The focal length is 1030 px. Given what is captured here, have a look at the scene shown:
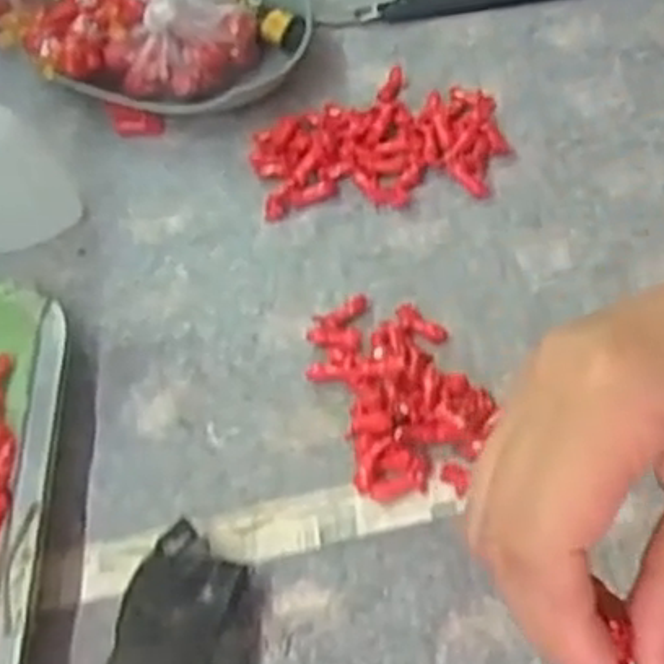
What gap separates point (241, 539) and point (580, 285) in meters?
0.16

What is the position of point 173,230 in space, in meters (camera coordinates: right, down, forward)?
(-0.069, -0.047, 0.477)

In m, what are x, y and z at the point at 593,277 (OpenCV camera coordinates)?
(0.105, -0.022, 0.407)

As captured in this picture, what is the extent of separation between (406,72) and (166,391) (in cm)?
19.8

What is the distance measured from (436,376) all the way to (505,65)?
0.18m

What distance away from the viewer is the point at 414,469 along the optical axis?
375mm

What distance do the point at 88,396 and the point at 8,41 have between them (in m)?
0.20

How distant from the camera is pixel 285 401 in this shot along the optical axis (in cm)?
41.2

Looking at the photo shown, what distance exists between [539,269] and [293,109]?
0.517 ft

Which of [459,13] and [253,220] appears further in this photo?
[459,13]

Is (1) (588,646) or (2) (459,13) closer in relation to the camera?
(1) (588,646)

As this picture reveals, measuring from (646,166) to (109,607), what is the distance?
27.0 centimetres

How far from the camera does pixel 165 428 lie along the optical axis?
1.357 ft

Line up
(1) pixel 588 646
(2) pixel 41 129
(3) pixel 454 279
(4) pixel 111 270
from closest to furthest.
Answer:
(1) pixel 588 646
(3) pixel 454 279
(4) pixel 111 270
(2) pixel 41 129

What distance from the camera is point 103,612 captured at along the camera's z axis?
0.38 meters

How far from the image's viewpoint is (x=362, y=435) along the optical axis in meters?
0.38

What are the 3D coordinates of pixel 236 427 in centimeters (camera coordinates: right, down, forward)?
(-3.4, 3.4, 41.0)

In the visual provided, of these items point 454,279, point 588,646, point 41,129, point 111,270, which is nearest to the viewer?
point 588,646

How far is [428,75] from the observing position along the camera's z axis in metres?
0.50

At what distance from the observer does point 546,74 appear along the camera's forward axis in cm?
47.8

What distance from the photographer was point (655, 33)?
1.569 ft

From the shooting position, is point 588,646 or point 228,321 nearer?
point 588,646

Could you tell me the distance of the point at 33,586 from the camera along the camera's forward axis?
0.39 meters
